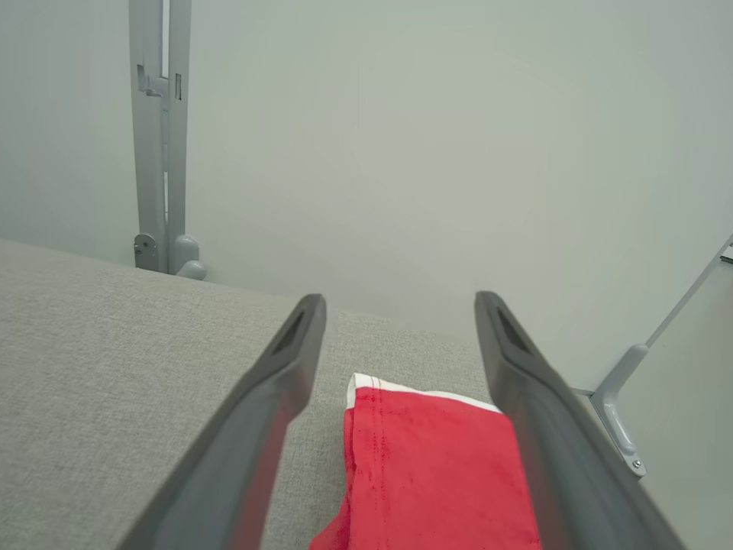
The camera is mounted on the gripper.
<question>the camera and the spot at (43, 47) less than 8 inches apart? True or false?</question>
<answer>False.</answer>
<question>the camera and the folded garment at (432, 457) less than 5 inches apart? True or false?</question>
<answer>False.</answer>
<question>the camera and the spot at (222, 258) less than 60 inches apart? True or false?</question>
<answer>True.</answer>
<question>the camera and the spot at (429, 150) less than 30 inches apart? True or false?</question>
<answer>True.</answer>
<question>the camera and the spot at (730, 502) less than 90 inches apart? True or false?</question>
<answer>True.</answer>
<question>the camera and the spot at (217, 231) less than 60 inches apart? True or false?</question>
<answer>True.</answer>
